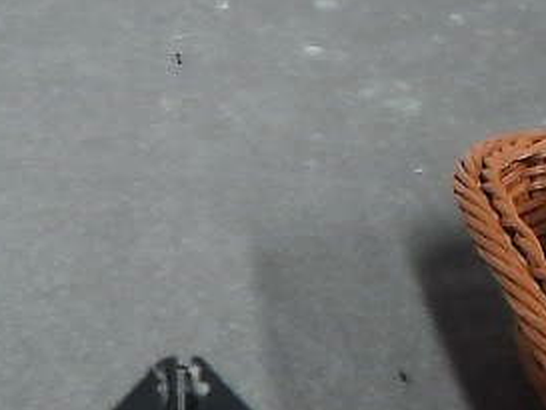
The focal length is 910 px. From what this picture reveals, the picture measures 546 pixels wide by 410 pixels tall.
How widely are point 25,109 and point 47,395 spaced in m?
0.199

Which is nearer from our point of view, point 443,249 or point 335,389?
point 335,389

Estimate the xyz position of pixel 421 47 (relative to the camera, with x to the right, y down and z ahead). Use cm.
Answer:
(8.4, -9.1, 53.4)

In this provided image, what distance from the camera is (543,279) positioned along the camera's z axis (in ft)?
0.805

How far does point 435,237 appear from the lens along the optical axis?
1.227ft

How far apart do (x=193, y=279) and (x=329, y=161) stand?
0.355 ft

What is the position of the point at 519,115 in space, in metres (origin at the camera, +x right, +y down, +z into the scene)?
(0.121, -0.045, 0.466)

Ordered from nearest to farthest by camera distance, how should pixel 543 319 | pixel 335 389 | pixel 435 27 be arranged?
pixel 543 319, pixel 335 389, pixel 435 27

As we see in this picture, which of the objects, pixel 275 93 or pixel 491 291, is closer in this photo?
pixel 491 291

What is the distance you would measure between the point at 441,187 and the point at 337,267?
3.07 inches

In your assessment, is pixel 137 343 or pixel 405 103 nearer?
pixel 137 343

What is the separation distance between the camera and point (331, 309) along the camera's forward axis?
332 millimetres

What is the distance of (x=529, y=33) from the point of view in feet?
1.819

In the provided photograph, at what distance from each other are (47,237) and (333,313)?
0.387 feet

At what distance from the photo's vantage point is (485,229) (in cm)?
26.7

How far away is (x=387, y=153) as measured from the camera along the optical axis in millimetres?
428

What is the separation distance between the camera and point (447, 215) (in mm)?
387

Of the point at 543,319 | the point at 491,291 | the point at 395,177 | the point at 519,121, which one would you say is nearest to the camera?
the point at 543,319

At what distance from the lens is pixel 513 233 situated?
0.265m

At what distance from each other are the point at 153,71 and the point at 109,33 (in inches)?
2.35

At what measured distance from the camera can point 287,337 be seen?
318 millimetres

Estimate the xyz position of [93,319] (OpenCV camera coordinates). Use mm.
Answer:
(-64, 41, 318)

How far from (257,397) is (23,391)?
7.5 cm
